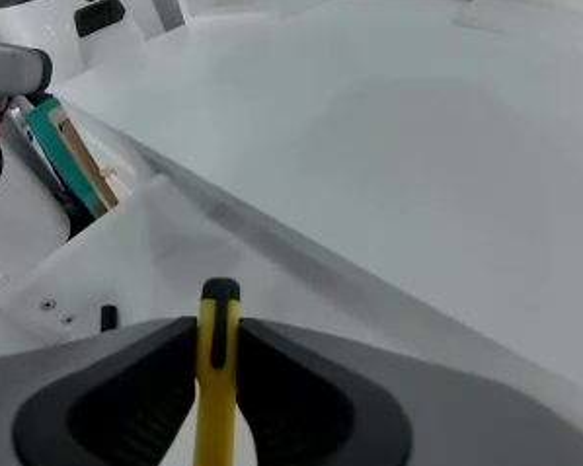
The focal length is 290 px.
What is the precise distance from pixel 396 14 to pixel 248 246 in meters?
0.411

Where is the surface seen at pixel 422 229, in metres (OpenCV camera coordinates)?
(0.061, -0.001, 0.139)

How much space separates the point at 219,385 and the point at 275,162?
4.98 inches

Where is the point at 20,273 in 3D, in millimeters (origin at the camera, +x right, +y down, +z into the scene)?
(-814, 169, 676)

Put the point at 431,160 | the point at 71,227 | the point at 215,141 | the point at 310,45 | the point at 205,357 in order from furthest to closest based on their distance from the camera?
1. the point at 71,227
2. the point at 310,45
3. the point at 215,141
4. the point at 431,160
5. the point at 205,357

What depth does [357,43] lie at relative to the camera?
0.303 metres

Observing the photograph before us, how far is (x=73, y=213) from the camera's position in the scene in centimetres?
95.8

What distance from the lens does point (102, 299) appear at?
257 mm

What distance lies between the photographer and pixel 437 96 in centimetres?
21.2

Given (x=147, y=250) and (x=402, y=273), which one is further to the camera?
(x=147, y=250)

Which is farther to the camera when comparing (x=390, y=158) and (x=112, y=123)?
(x=112, y=123)

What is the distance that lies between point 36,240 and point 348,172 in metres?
0.976

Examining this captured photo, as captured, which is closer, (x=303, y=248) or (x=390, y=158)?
(x=303, y=248)

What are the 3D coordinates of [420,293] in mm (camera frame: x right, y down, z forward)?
(52, 25, 120)

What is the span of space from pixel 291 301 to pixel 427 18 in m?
0.423

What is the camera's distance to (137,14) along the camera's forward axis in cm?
66.4

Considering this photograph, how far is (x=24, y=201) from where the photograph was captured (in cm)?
65.5

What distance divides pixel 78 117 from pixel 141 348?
448mm

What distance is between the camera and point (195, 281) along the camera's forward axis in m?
0.278

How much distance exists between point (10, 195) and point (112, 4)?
65.7 centimetres

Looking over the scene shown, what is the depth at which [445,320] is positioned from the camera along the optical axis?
0.115m

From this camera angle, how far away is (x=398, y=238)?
0.452ft

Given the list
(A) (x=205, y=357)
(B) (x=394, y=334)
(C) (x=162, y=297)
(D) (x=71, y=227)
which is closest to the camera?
(A) (x=205, y=357)
